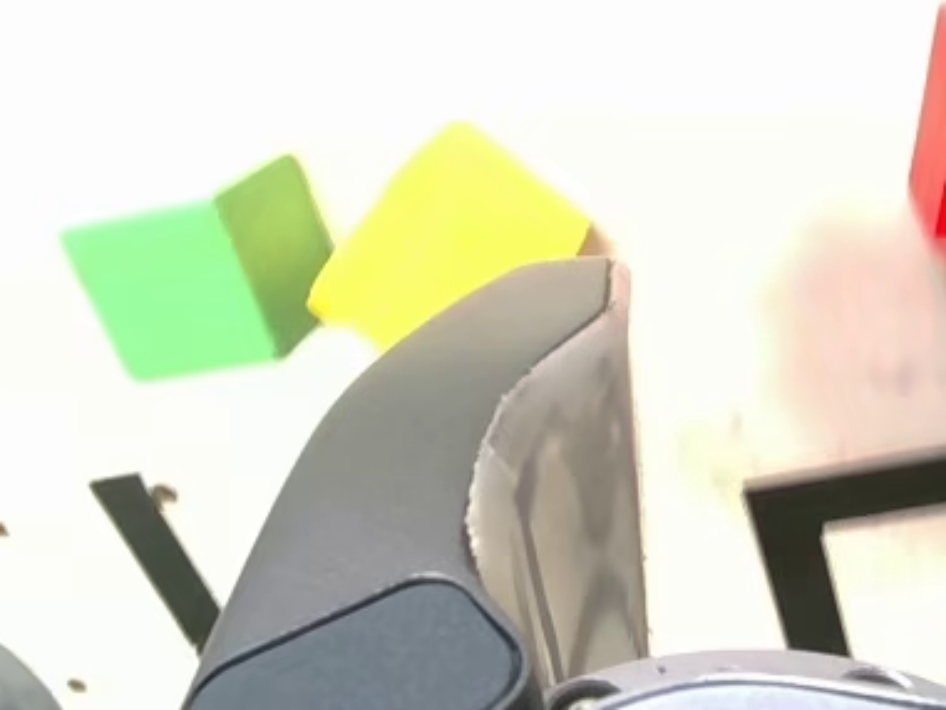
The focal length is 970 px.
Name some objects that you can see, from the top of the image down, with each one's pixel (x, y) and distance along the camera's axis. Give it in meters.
yellow cube: [460, 214], 0.202 m
green cube: [227, 279], 0.206 m

